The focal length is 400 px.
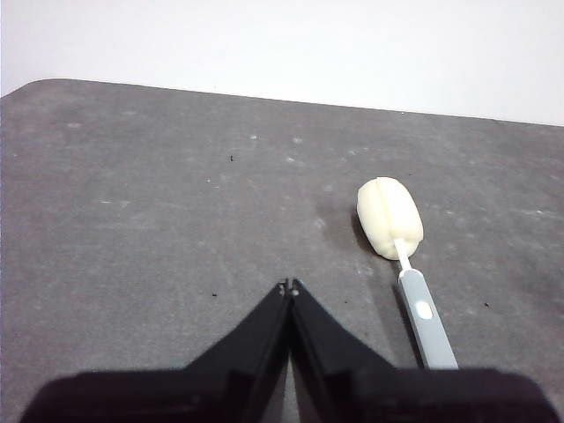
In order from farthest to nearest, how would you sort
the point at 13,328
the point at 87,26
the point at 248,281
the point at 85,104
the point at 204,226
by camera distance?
the point at 87,26 > the point at 85,104 > the point at 204,226 > the point at 248,281 > the point at 13,328

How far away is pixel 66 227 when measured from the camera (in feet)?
1.112

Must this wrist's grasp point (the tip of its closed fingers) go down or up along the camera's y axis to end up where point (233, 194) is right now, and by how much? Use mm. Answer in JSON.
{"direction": "up", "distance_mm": 46}

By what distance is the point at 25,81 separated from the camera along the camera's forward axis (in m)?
0.677

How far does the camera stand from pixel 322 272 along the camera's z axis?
1.085ft

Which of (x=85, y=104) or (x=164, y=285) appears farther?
(x=85, y=104)

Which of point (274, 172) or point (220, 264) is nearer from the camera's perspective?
point (220, 264)

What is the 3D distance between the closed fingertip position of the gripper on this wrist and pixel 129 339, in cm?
16.4

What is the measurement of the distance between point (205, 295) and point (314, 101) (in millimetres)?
536

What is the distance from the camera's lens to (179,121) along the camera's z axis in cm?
58.0

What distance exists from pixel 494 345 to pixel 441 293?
5.5 centimetres

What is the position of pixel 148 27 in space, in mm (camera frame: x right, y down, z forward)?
(-227, -299, 652)

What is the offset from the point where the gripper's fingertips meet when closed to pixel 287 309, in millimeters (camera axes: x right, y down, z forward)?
(0, 0, -23)

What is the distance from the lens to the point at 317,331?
94 mm

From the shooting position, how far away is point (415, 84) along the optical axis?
74.3 centimetres

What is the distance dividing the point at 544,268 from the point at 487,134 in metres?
0.395

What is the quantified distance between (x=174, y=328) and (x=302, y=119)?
46.5cm

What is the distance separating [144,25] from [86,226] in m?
0.442

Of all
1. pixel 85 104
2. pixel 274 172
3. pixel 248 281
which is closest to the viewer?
pixel 248 281

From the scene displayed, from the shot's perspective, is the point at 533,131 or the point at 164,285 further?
the point at 533,131

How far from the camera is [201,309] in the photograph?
280 mm

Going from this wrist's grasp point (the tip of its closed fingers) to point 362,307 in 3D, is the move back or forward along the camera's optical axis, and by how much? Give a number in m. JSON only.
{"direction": "forward", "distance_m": 0.169}

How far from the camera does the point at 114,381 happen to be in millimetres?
56

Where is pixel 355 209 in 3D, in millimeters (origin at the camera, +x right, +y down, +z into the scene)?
(71, -3, 428)

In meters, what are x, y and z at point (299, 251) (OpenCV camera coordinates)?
(0.009, 0.035, 0.352)

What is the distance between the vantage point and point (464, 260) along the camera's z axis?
374 millimetres

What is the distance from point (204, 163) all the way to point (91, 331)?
260 mm
